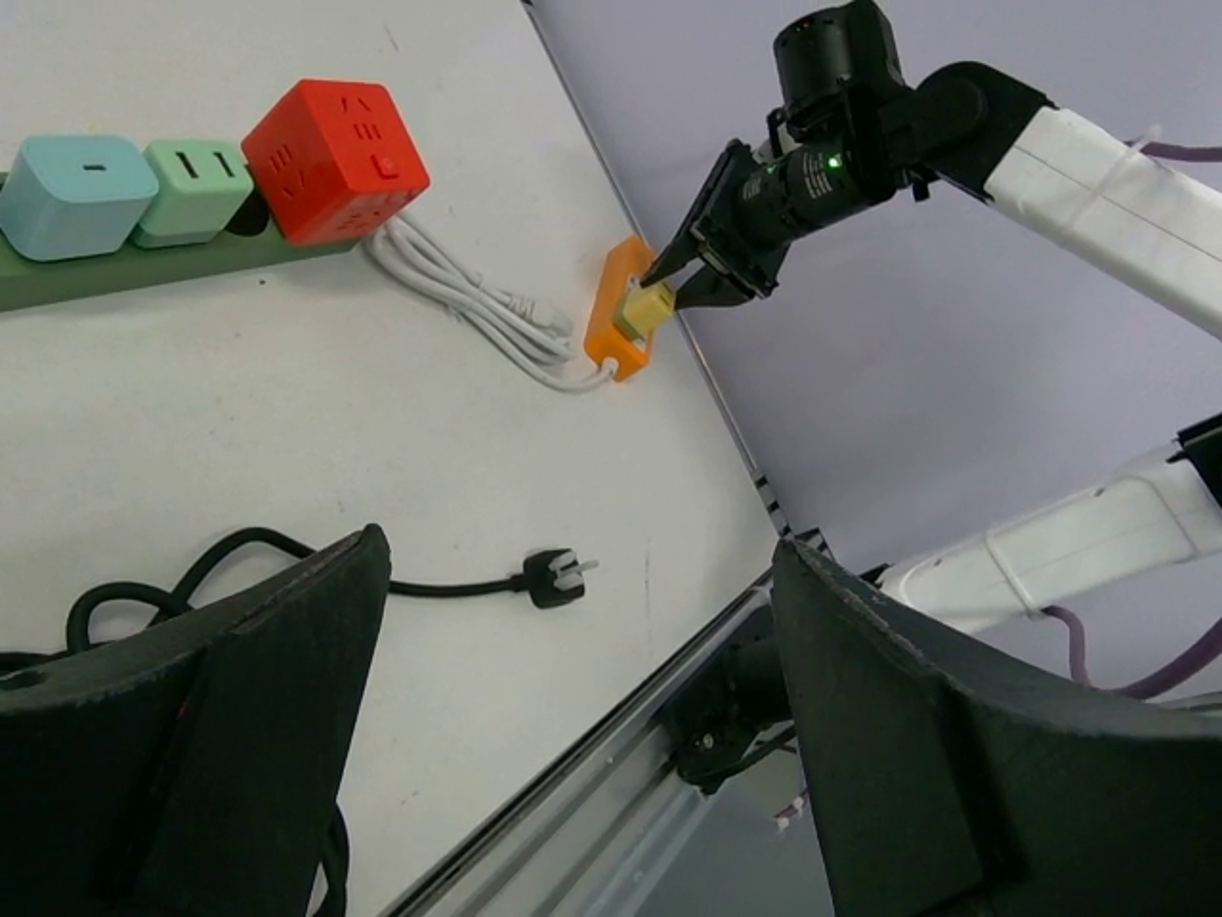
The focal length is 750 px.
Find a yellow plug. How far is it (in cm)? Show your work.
Pixel: (646, 310)
Endpoints: (621, 331), (667, 285)
Size in the image = sqrt((667 - 621)^2 + (331 - 285)^2) = 65 px
Physical size: about 5.3 cm
Depth = focal length * physical size / size in the image = 750 * 5.3 / 65 = 61.2 cm
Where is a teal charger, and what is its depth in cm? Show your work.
Pixel: (79, 191)
Endpoints: (79, 136), (79, 256)
Size in the image = 256 - 136 = 120 px
Physical size: about 4.7 cm
Depth = focal length * physical size / size in the image = 750 * 4.7 / 120 = 29.4 cm
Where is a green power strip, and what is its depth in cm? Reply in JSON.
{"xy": [252, 243], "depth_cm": 38.3}
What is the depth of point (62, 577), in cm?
28.7
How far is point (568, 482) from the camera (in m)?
0.545
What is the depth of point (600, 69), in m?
0.852
